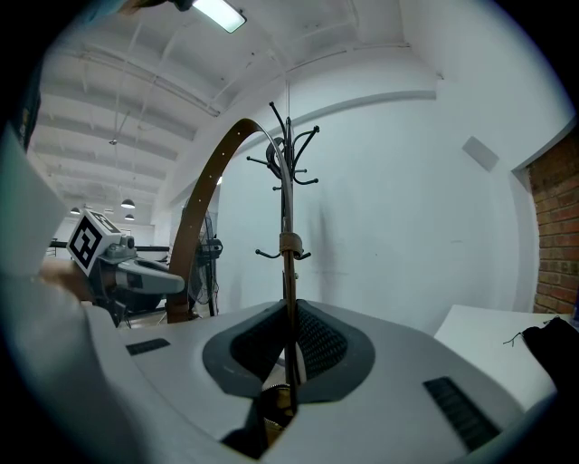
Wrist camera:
- Could you tell me how far apart the point at (356, 157) and the point at (166, 218) really are, in centimetres? Round it. Spell it out.
- four hundred forty-six centimetres
- depth of the point at (356, 157)
Answer in centimetres. Round it. Spell it out.
- eighty centimetres
- Identify whichever of the point at (176, 207) and the point at (407, 312) lies farther from the camera.
- the point at (176, 207)
- Of the point at (166, 218) and the point at (308, 282), which sits deeper in the scene?
- the point at (166, 218)
- From where this photo was taken, how far away is the point at (350, 285), in centimetres? Round it. Spell it out.
- seventy-five centimetres
- Guess how far the point at (232, 296) is from the lens. Answer in centimetres. Round it. Spell it out.
- one hundred twenty-six centimetres
- Kindly provide the distance between the point at (308, 282) and the point at (350, 285). Answer in centimetres. Round it. Spell it out.
- twenty-eight centimetres
- how far between the point at (407, 312) and the point at (176, 207)
Answer in centimetres. Round it. Spell it out.
- four hundred nineteen centimetres
